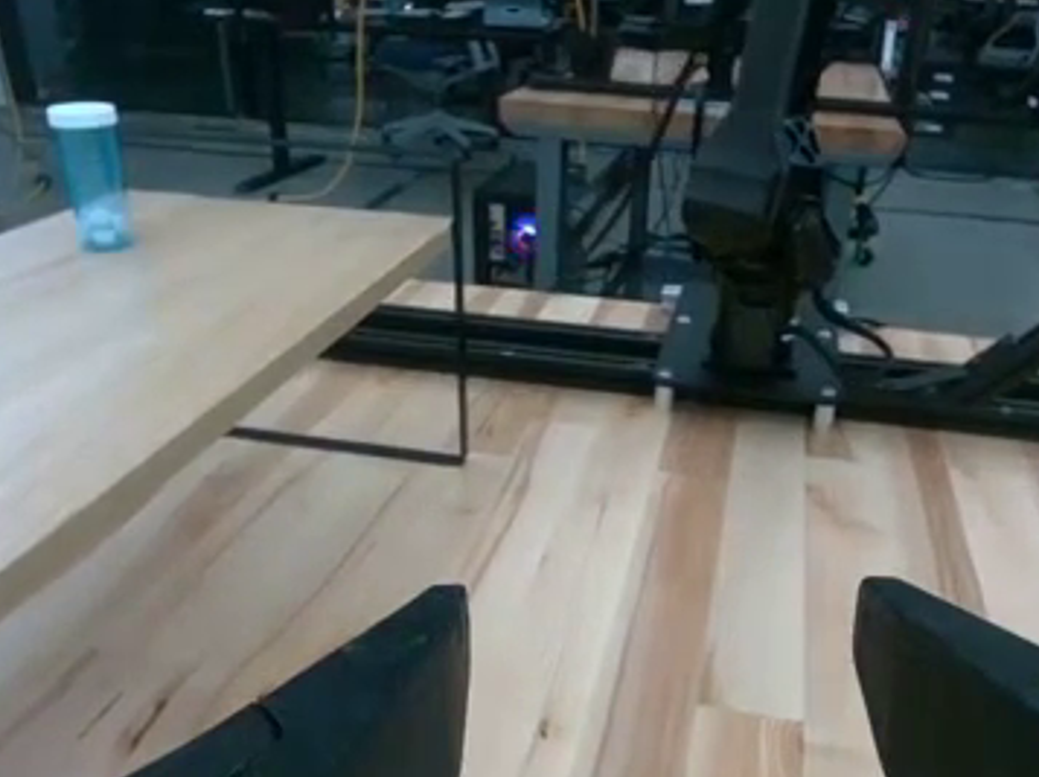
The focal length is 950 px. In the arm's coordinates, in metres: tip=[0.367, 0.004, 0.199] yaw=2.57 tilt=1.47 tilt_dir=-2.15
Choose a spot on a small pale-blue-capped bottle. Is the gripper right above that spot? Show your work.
Small pale-blue-capped bottle: pixel (82, 120)
Spot straight below the gripper: below the image
Error right in the image ≈ -0.224 m
Error up in the image ≈ 0.334 m
Image right, in the arm's axes = (cos(yaw), sin(yaw)) = (cos(2.57), sin(2.57)) = (-0.841, 0.541)
Image up, in the arm's axes = (-sin(yaw), cos(yaw)) = (-0.541, -0.841)
Move = error right × image right + error up × image up = -0.224 × (-0.841, 0.541) + 0.334 × (-0.541, -0.841) = (0.008, -0.402) m
New position = tip + move = (0.367, 0.004) + (0.008, -0.402) = (0.375, -0.398) m
Length of the move = √(0.008² + (-0.402)²) = 0.402 m
Lined up (within 0.02 m)? 0.402 ≥ 0.02, so no
